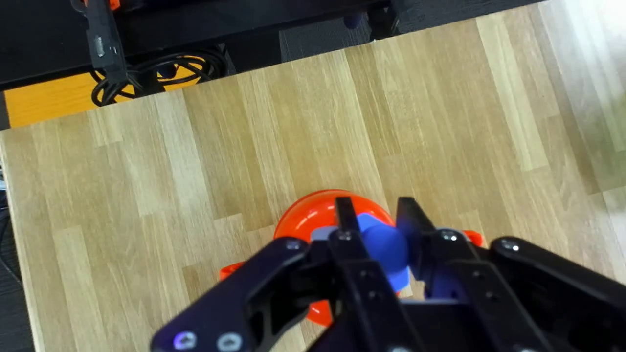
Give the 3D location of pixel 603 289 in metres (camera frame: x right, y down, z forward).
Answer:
(0.079, 0.031, 0.098)

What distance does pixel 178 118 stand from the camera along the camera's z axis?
34.7 cm

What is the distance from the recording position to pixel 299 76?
0.35 meters

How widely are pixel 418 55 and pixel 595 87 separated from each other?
0.18 m

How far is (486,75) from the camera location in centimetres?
36.1

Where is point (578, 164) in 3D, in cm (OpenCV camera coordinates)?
(26.4, -1.4, 35.5)

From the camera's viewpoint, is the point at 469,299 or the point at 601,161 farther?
the point at 601,161

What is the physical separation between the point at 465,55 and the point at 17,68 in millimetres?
429

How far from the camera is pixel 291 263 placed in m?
0.11

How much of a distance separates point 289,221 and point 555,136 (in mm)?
282

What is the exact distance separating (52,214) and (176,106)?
0.500 feet

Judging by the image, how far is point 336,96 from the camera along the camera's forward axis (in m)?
0.35

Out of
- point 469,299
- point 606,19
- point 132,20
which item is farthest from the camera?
point 606,19

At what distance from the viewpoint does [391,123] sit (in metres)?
0.35

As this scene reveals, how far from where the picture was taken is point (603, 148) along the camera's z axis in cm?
35.7

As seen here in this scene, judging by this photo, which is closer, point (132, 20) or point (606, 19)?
point (132, 20)

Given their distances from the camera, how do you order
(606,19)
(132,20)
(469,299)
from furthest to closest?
(606,19), (132,20), (469,299)

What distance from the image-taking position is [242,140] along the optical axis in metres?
0.35

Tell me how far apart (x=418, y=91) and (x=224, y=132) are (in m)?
0.20

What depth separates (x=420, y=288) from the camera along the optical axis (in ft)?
1.13

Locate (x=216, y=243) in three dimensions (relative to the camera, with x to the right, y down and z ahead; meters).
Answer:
(-0.091, 0.063, 0.340)

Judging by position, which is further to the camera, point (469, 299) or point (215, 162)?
point (215, 162)

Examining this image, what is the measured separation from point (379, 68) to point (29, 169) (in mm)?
349
